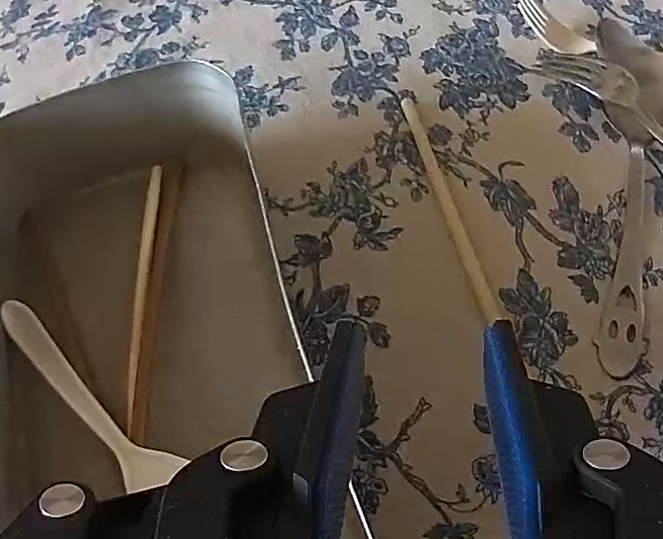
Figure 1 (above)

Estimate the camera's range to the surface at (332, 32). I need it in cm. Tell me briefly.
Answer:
About 30.5 cm.
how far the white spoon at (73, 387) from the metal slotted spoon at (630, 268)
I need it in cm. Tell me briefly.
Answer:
Straight line: 21.0 cm.
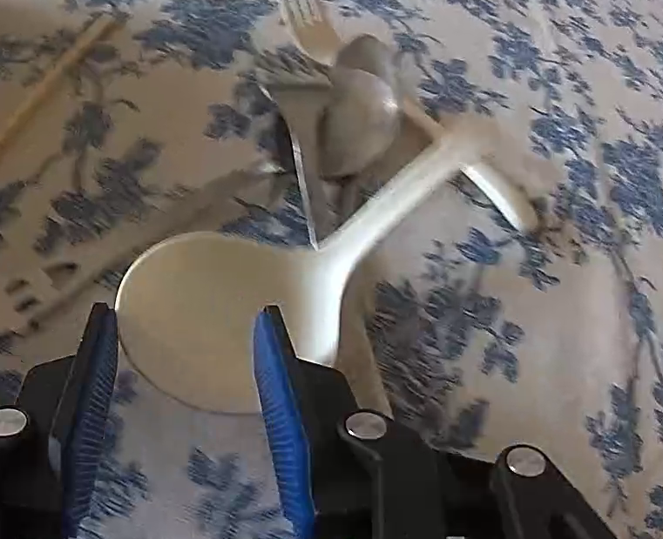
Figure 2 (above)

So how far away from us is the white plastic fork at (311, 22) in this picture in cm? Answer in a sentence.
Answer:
It's roughly 23.5 cm from the lens.
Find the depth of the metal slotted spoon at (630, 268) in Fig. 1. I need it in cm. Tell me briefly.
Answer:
Approximately 21.2 cm.
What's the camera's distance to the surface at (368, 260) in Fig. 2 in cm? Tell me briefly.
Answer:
17.5 cm or so.
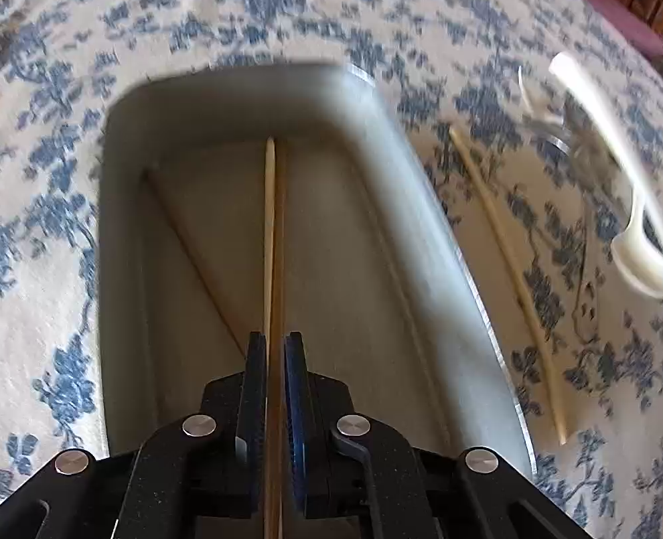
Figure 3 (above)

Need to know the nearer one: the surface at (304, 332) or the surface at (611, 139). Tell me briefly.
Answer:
the surface at (611, 139)
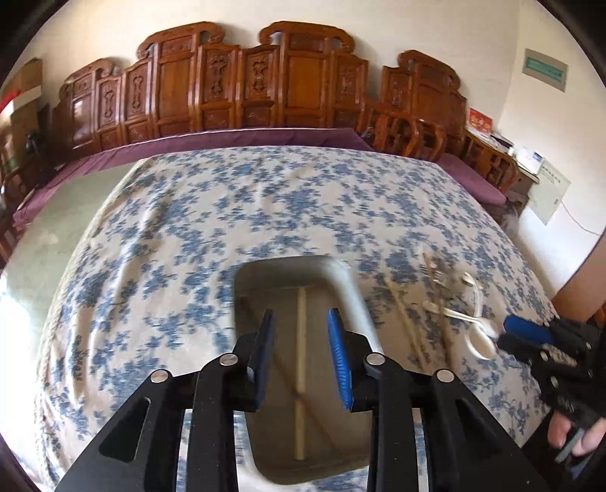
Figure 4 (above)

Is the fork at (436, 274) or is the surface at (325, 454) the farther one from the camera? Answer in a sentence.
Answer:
The fork at (436, 274) is the farther one.
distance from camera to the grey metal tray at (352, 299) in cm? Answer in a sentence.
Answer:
The camera is 23.5 cm from the grey metal tray at (352, 299).
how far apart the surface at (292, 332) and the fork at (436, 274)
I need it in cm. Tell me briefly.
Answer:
Approximately 22.9 cm.
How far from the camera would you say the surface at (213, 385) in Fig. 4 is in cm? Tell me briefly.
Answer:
6.4 cm, roughly.
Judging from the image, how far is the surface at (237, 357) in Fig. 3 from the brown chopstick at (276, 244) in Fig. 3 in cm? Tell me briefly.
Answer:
Estimated: 5.6 cm.
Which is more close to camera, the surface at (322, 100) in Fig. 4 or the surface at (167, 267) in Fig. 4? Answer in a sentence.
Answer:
The surface at (167, 267) in Fig. 4 is closer.
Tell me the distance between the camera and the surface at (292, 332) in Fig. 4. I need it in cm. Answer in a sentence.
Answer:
It's 24.3 cm away.
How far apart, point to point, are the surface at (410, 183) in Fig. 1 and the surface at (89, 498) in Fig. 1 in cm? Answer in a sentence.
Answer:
I get 19.3 cm.
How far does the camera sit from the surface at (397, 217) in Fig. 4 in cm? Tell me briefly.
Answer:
Depth: 41.5 cm.
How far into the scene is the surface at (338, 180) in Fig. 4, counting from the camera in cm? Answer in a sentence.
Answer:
The depth is 48.8 cm.
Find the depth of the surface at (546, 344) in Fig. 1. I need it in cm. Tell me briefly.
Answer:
Roughly 20.5 cm from the viewpoint.
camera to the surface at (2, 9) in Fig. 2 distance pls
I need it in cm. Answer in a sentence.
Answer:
It's 19.4 cm away.
